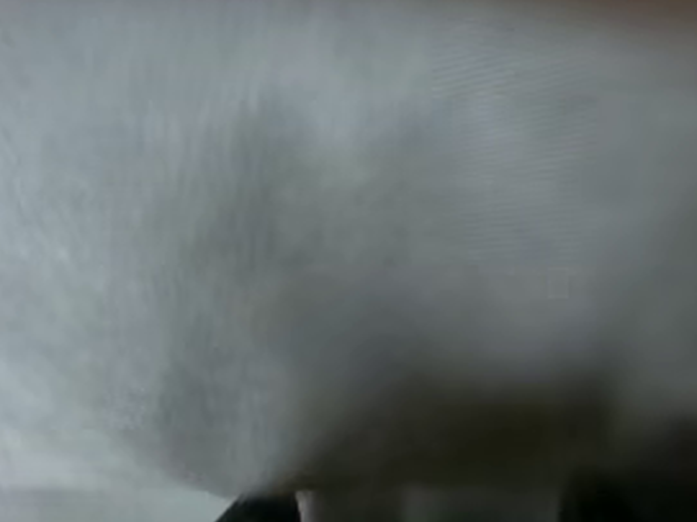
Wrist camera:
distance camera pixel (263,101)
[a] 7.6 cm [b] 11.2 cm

[b] 11.2 cm

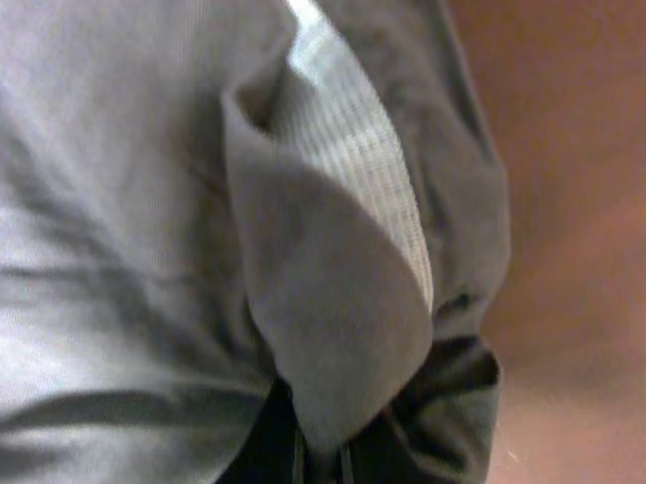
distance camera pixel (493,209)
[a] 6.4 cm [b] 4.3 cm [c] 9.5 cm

[c] 9.5 cm

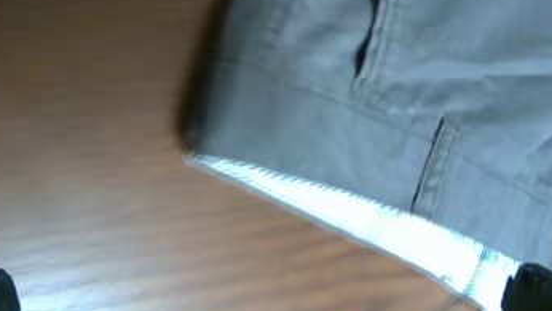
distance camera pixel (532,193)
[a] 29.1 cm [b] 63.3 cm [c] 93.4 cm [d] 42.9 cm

[a] 29.1 cm

